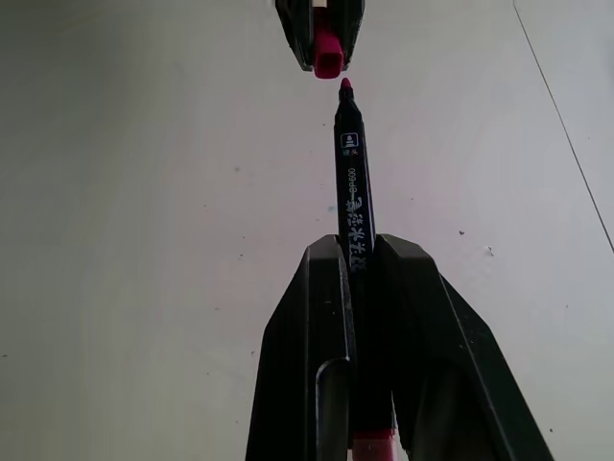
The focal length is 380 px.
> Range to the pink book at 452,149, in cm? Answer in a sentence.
I can't find the pink book in this picture.
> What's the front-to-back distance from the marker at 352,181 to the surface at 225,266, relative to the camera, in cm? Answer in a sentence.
The extra depth of the surface at 225,266 over the marker at 352,181 is 9.0cm.
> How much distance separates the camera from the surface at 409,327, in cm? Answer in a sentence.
In this image, the depth of the surface at 409,327 is roughly 6.4cm.
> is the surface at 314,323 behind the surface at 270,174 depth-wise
No
